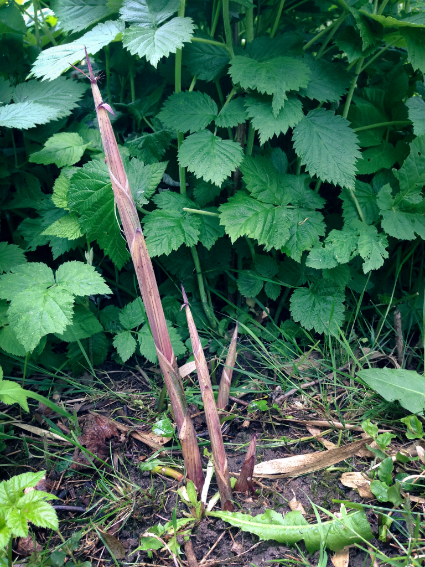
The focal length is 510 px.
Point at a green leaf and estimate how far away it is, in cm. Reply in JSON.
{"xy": [302, 529], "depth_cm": 51.9}
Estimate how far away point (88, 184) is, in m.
0.70
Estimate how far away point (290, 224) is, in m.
0.71
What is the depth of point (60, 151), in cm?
74.7
